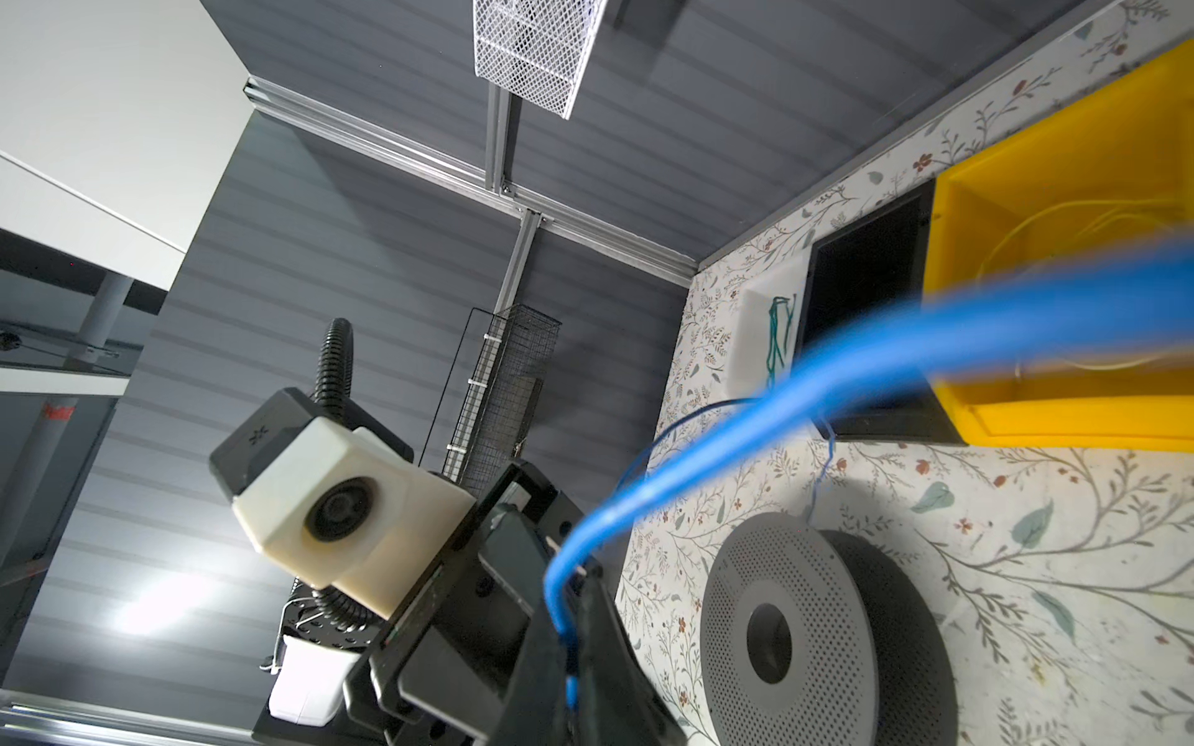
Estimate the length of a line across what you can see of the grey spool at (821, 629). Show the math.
True size ≈ 20.0 cm
Edge pixels: (700, 629), (936, 629)
Size in the image = 936 − 700 = 236 px
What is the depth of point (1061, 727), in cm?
22.9
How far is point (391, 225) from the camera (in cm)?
83.9
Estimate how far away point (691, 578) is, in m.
0.593
